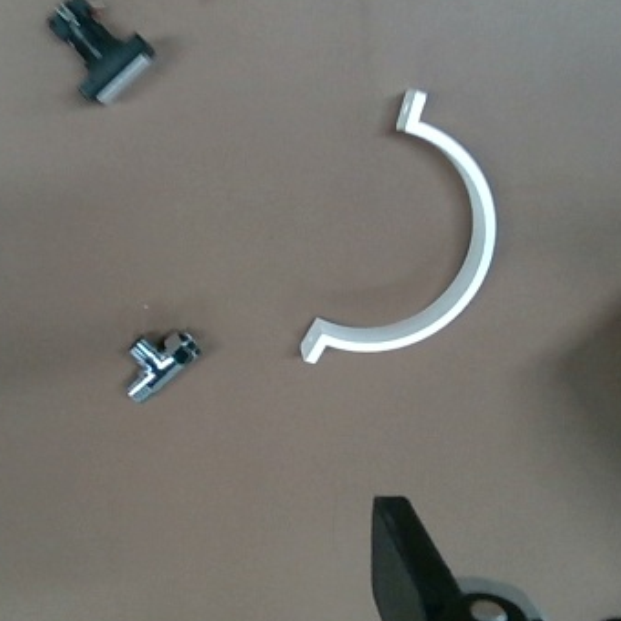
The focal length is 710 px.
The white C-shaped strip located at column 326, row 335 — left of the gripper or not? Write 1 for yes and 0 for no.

0

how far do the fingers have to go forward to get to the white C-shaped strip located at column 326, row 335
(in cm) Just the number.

32.6

